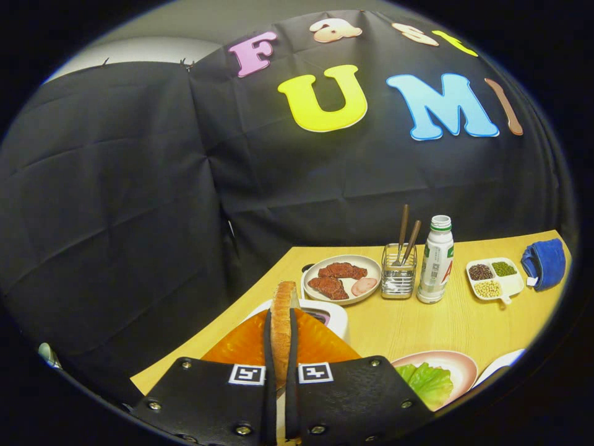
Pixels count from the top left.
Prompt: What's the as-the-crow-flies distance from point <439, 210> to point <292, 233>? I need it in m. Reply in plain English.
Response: Between point <439, 210> and point <292, 233>, the distance is 0.567 meters.

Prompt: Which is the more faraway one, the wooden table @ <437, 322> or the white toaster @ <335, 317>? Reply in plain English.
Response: Comparing how far the wooden table @ <437, 322> and the white toaster @ <335, 317> are from the camera, the farther is the wooden table.

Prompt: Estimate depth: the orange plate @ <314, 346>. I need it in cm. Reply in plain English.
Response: Seen from the camera, the orange plate @ <314, 346> lies at a depth of 8.6 centimeters.

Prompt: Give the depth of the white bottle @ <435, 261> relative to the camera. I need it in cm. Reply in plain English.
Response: The depth of the white bottle @ <435, 261> is 30.3 centimeters.

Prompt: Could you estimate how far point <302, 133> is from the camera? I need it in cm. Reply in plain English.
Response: Point <302, 133> lies at roughly 66.5 centimeters from the camera.

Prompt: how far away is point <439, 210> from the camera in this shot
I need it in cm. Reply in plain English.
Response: In camera coordinates, point <439, 210> has a depth of 55.5 centimeters.

